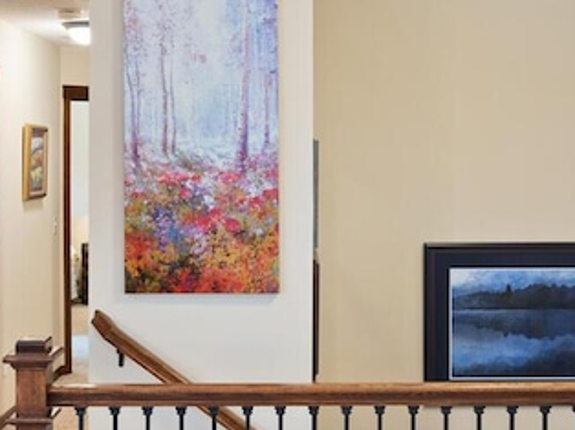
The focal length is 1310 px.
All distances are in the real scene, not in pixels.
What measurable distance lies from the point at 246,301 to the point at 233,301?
5 cm

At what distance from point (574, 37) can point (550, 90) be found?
0.27 m

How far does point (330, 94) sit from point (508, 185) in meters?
0.92

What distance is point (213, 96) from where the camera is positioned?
188 inches

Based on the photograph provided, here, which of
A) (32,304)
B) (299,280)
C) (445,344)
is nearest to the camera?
(299,280)

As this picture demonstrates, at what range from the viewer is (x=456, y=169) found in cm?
604

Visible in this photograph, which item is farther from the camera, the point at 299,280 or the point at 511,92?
the point at 511,92

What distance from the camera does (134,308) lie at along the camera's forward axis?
4845mm

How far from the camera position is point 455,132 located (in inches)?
238

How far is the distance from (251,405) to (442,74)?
9.95ft

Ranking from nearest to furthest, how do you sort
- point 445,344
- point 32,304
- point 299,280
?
point 299,280
point 445,344
point 32,304

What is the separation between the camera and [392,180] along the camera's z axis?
238 inches

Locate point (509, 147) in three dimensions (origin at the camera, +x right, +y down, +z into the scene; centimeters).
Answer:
(103, -31, 605)

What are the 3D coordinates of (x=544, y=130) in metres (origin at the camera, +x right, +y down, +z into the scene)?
(1.19, -0.39, 6.03)

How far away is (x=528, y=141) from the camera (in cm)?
604

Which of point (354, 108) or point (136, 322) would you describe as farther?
point (354, 108)

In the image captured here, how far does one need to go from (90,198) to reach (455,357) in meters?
2.05

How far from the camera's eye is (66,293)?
9206mm

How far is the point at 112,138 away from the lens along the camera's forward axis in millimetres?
4798

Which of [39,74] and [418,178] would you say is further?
[39,74]

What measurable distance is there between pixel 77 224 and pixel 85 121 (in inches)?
44.5

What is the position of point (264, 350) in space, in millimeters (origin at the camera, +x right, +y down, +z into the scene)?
(-85, 502, 4849)

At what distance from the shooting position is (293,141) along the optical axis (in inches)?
189
